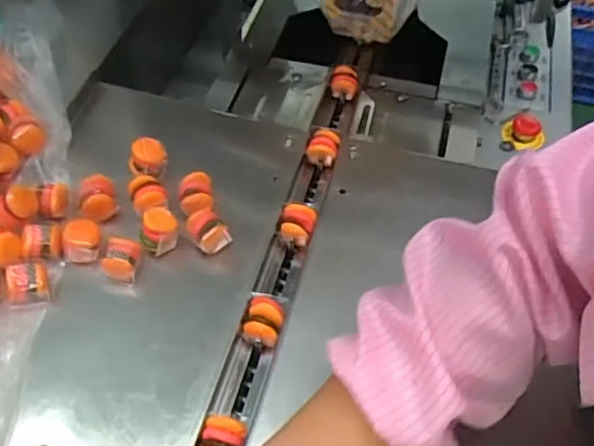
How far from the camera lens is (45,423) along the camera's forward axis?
0.432 metres

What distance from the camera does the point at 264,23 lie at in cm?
90.4

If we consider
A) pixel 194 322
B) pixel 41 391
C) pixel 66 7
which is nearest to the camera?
pixel 41 391

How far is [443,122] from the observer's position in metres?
0.669

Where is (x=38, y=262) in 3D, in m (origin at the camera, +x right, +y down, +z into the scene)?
(-0.213, 0.033, 0.509)

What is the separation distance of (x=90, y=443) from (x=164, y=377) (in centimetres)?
6.6

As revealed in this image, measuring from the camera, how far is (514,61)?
0.950 metres

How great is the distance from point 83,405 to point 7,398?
0.176 feet

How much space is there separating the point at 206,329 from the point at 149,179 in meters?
0.144

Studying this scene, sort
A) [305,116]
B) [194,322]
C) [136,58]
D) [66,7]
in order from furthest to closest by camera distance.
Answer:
1. [136,58]
2. [66,7]
3. [305,116]
4. [194,322]

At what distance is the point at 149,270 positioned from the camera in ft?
1.758

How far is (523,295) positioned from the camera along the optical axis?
0.324 metres

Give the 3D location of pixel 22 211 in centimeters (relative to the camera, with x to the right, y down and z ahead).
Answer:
(-22.1, -0.9, 49.6)

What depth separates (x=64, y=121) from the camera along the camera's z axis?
0.561m

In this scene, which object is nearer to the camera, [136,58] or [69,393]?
[69,393]

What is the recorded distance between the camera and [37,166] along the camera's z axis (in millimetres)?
556

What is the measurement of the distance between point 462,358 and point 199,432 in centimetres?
20.7

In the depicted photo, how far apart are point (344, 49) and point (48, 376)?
50.9 cm

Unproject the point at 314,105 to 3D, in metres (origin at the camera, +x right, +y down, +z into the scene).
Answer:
(0.019, -0.128, 0.669)

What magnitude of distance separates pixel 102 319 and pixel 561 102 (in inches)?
28.54

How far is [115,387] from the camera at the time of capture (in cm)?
45.3

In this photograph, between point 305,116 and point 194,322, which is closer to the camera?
point 194,322

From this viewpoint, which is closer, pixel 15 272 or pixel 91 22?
pixel 15 272
